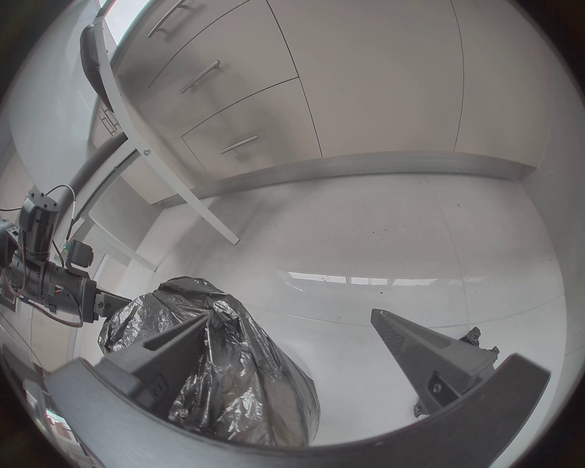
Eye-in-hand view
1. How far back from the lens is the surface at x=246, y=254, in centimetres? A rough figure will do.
around 46 centimetres
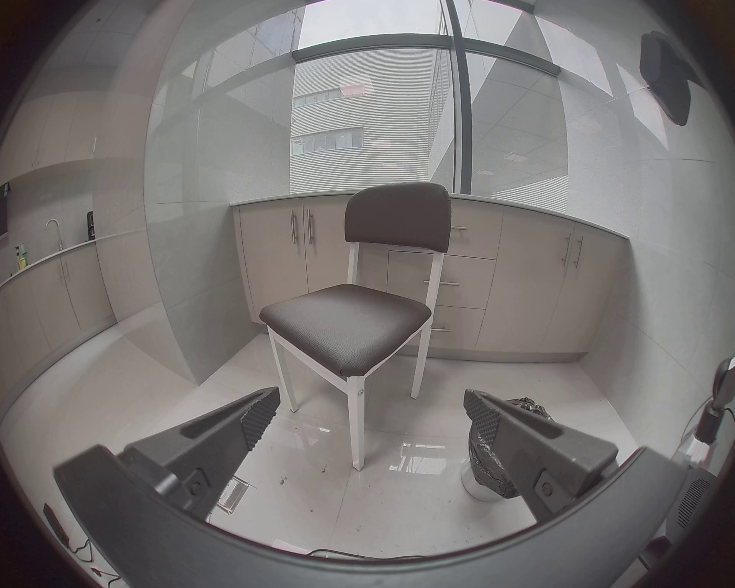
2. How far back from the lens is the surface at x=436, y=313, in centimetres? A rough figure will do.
around 85 centimetres
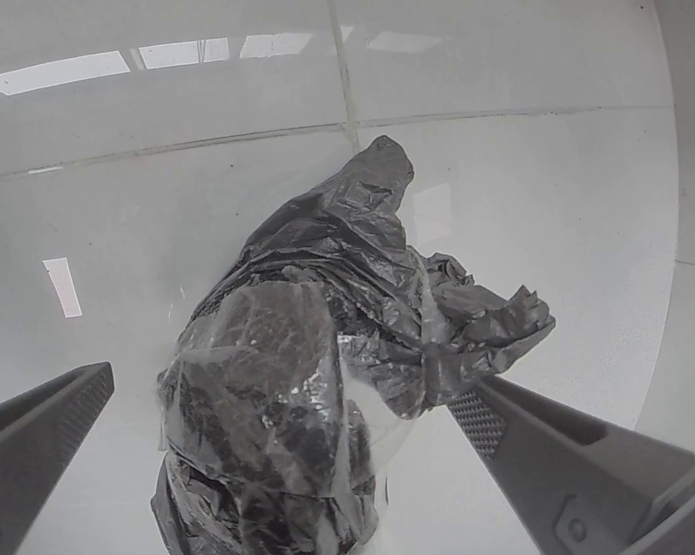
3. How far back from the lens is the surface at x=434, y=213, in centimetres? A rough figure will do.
around 18 centimetres
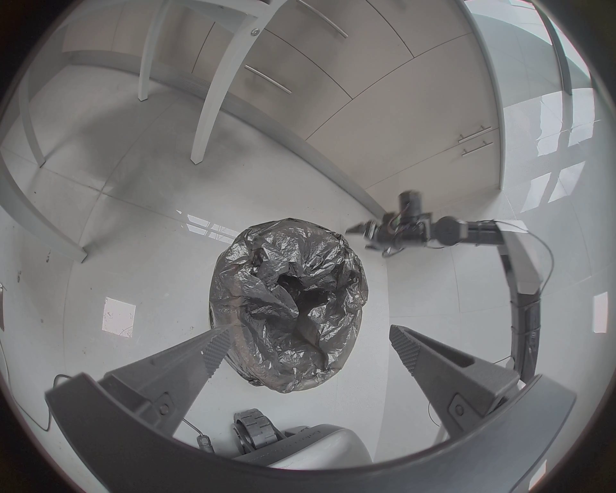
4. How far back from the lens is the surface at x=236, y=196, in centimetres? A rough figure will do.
around 45 centimetres
